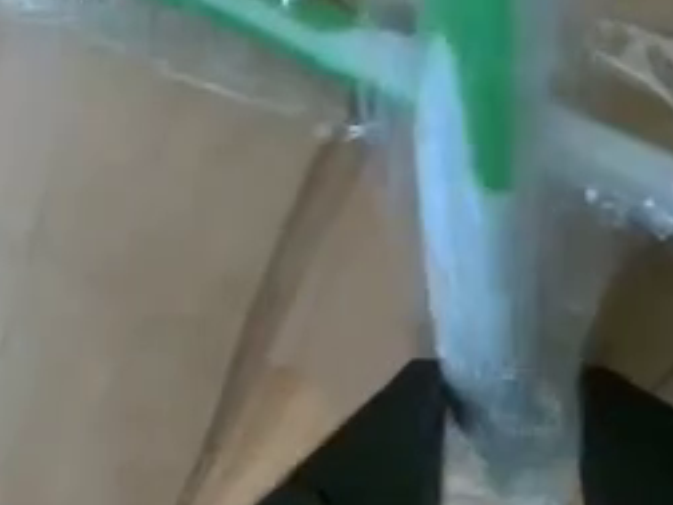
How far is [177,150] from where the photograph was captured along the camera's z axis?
0.100m

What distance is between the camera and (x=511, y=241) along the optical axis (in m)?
0.087

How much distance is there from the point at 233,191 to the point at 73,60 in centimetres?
2.2

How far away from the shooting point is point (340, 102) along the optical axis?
0.287 ft

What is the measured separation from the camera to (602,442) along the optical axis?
8.9cm

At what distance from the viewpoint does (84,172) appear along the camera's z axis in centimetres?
10.6

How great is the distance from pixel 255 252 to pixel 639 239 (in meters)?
0.045

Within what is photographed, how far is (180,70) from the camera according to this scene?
92 millimetres

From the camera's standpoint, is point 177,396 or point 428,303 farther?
point 177,396

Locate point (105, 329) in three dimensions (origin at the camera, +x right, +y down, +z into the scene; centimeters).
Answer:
(-3.0, 1.0, 12.0)

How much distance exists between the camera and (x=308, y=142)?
9.3 centimetres

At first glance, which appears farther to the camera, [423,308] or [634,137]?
[423,308]

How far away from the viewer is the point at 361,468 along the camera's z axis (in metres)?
0.077

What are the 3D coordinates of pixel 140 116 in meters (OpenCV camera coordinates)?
(-0.021, -0.015, 0.098)

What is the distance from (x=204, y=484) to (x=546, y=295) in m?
0.066

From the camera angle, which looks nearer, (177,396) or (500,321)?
(500,321)

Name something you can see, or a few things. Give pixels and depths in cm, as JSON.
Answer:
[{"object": "green toothbrush", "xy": [482, 116], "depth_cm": 8.0}]
